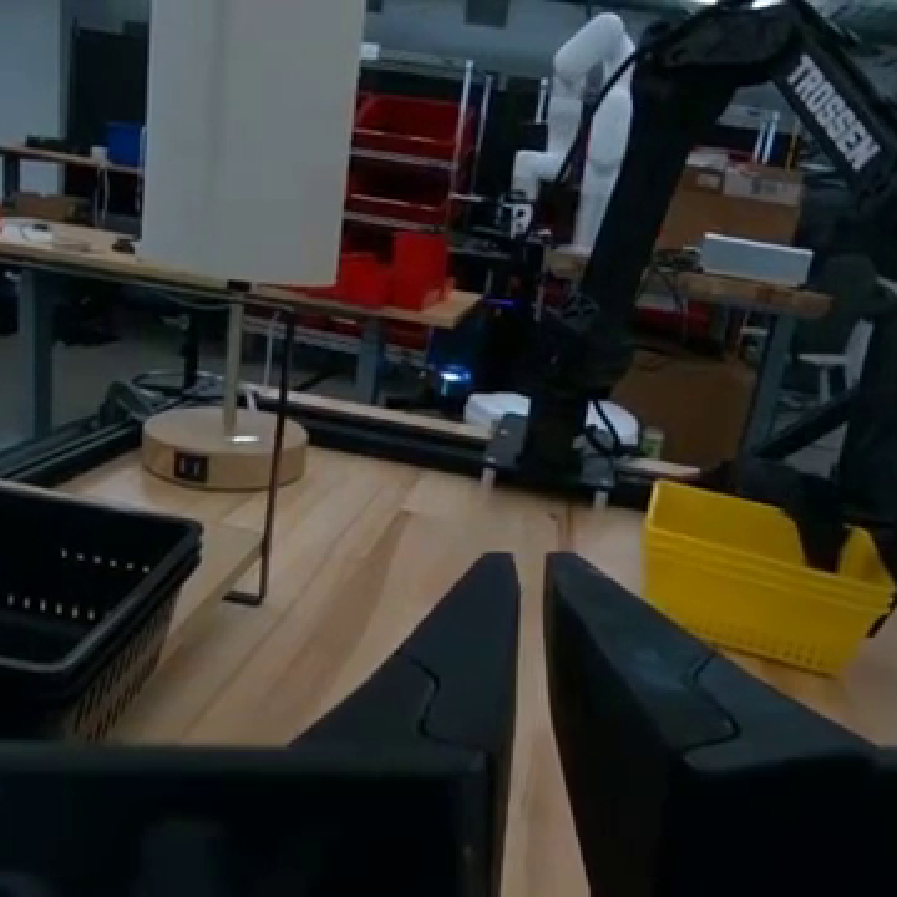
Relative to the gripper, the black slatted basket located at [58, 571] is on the left.
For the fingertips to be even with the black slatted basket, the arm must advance 0.20 m.
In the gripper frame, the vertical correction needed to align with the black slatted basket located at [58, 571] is 0.10 m down.
